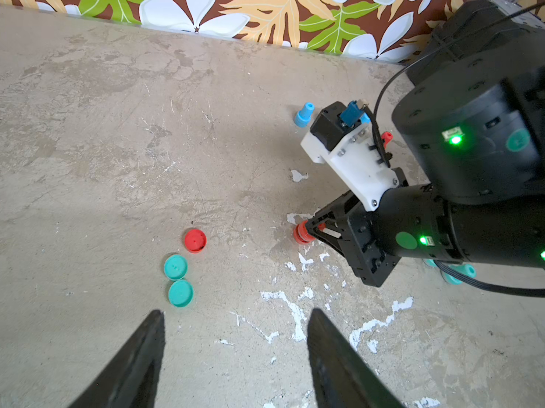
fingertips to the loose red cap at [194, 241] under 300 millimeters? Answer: Yep
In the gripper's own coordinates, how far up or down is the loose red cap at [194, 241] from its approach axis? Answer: 104 millimeters down
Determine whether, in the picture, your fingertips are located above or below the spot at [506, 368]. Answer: Above
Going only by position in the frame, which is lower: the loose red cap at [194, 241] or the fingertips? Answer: The fingertips
